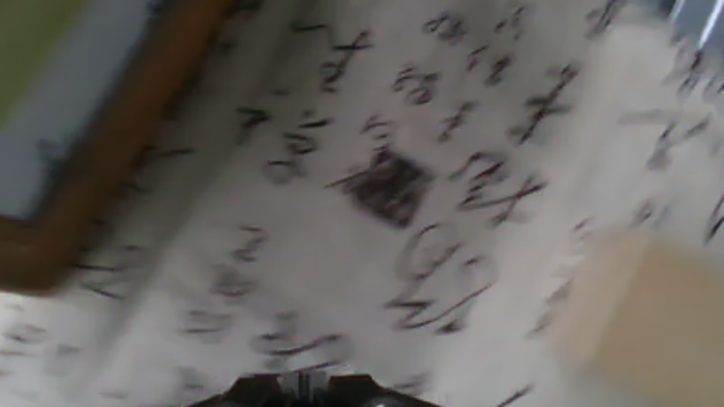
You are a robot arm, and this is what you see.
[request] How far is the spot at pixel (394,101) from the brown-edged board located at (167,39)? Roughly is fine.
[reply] It's about 0.11 m.
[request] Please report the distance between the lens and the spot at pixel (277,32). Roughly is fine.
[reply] 0.39 m.
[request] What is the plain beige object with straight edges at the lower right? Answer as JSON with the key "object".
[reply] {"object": "block"}
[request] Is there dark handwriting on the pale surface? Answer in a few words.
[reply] Yes, there is.
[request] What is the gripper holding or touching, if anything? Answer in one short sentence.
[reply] The gripper does not appear to be holding anything.
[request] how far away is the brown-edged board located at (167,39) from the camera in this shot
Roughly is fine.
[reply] Maybe 0.36 m.
